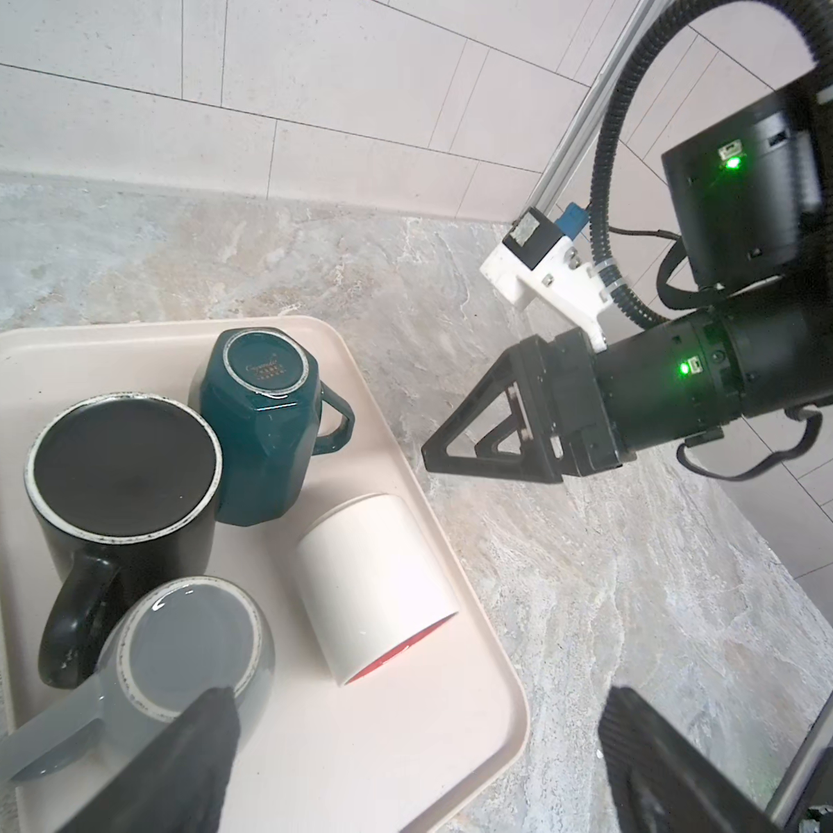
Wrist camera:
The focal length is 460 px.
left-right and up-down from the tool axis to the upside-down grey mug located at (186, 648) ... left by 9 centimeters, then down by 6 centimeters
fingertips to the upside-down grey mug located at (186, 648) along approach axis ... 6 centimeters
